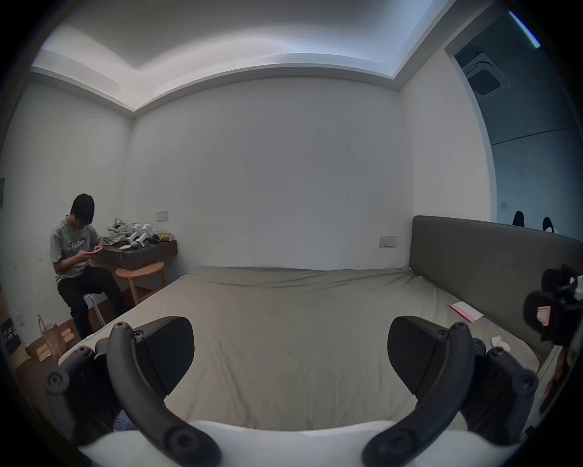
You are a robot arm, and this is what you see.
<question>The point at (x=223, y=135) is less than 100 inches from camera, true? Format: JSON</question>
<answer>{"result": true}</answer>
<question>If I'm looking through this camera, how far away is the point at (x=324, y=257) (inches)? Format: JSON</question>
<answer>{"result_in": 55.9}</answer>
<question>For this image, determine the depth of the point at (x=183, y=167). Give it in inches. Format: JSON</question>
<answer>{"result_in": 54.4}</answer>
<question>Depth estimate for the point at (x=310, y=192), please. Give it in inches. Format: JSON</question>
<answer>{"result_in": 53.4}</answer>
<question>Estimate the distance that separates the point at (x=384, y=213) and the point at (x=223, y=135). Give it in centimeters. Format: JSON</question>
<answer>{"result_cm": 158.3}</answer>
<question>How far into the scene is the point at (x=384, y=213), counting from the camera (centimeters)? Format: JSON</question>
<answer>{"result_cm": 134.0}</answer>
